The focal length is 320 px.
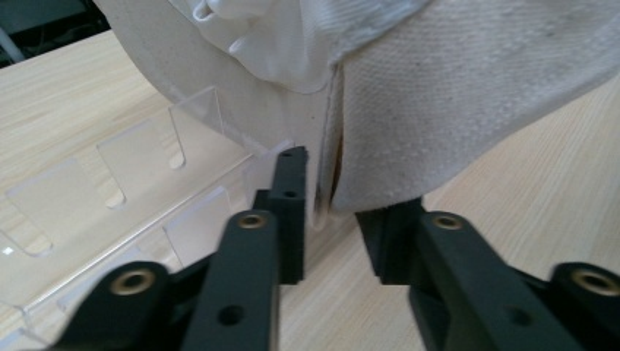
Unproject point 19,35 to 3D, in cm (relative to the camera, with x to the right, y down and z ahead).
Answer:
(-120.1, -57.9, 130.7)

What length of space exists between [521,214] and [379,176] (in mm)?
167

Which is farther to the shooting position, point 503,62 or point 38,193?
point 38,193

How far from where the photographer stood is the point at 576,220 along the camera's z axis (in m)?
0.195

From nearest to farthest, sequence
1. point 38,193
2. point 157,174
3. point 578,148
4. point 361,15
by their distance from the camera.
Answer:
point 361,15
point 38,193
point 157,174
point 578,148

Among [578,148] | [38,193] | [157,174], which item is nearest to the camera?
[38,193]

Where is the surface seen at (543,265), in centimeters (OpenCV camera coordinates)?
(13.1, 5.1, 17.7)

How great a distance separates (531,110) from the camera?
0.234ft

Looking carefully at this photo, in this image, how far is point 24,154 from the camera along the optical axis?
0.241m

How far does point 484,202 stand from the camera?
0.673ft

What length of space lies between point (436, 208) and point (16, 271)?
0.251 meters

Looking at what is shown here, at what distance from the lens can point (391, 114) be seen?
73 millimetres

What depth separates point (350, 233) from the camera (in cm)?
19.4

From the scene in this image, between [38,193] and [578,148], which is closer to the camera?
[38,193]

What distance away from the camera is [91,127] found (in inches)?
10.23

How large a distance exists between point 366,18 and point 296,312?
146 mm

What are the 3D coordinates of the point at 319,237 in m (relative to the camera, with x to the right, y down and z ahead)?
(0.006, 0.037, 0.193)

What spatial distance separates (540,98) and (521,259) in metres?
0.145

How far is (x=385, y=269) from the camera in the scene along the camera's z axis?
3.42 inches

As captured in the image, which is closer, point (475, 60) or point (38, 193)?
point (475, 60)

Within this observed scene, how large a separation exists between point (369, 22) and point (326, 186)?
0.146 feet

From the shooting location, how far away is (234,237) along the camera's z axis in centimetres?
7.0
